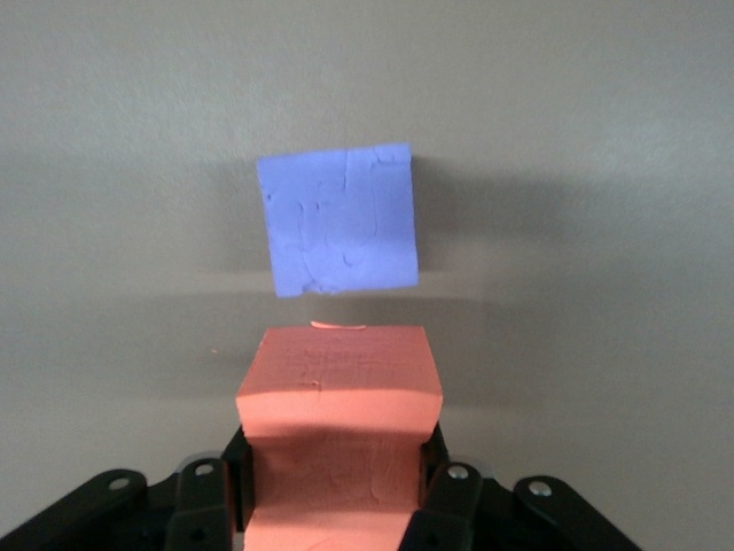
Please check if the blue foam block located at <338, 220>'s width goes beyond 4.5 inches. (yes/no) no
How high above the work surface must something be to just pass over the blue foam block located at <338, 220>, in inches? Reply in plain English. The top of the blue foam block located at <338, 220> is 2.3 inches above the work surface.
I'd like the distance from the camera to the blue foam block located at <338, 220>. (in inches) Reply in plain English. Seen from the camera, the blue foam block located at <338, 220> lies at a depth of 7.3 inches.
